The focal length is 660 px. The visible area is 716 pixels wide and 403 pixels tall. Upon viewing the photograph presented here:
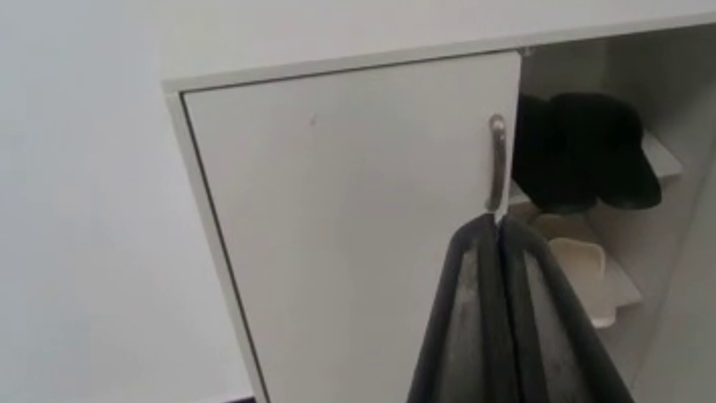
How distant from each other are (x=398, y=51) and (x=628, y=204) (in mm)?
310

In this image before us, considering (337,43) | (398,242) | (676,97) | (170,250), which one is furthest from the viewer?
(170,250)

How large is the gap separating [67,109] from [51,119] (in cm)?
2.0

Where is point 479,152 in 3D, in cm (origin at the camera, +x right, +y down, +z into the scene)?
(9.4, -3.7, 50.6)

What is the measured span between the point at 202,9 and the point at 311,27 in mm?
93

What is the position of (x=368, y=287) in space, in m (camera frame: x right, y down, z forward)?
(0.010, 0.073, 0.564)

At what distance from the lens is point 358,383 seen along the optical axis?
639 millimetres

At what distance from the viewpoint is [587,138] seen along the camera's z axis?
68.4 cm

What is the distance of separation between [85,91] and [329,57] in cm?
36.6

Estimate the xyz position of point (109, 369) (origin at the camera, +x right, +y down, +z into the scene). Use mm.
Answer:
(-333, 231, 933)

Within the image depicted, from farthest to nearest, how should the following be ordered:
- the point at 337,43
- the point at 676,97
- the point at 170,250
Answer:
the point at 170,250 > the point at 676,97 > the point at 337,43

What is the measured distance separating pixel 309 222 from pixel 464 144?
0.429ft

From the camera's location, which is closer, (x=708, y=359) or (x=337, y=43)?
(x=337, y=43)

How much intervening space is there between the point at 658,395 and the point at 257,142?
2.046 ft

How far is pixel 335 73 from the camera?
445 mm

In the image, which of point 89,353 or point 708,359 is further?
point 89,353

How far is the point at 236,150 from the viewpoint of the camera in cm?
46.0

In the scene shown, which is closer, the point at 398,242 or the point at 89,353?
the point at 398,242

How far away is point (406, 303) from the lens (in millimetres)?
587

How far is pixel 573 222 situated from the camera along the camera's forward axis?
35.15 inches

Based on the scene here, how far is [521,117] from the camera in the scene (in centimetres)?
71.0

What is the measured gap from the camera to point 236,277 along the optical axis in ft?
1.72

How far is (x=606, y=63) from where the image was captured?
810 mm
